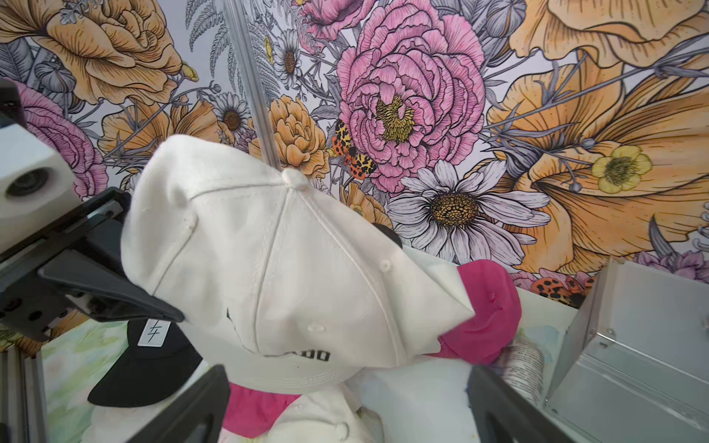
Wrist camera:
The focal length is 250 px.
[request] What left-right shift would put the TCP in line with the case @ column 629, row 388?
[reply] right by 295 millimeters
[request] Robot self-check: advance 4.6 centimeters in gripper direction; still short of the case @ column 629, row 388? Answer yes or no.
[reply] yes
